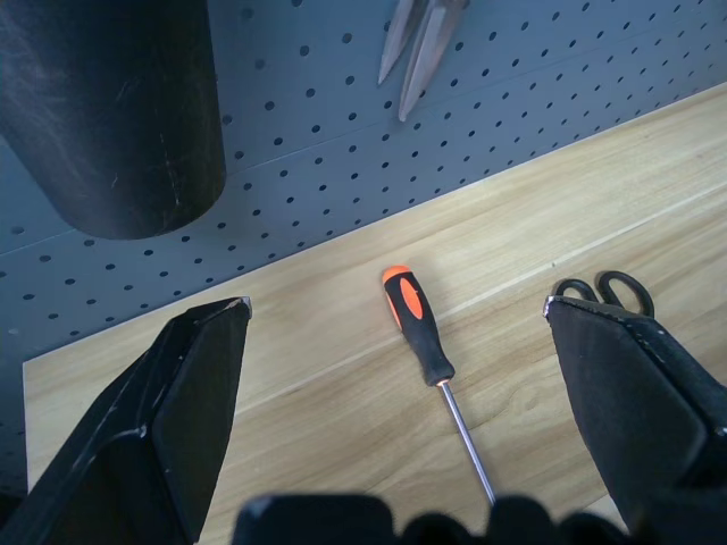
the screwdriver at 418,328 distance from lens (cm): 28.7
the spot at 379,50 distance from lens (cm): 24.6
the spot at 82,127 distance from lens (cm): 12.7
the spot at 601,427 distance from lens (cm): 8.4
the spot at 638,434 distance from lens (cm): 7.3
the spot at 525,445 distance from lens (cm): 26.3
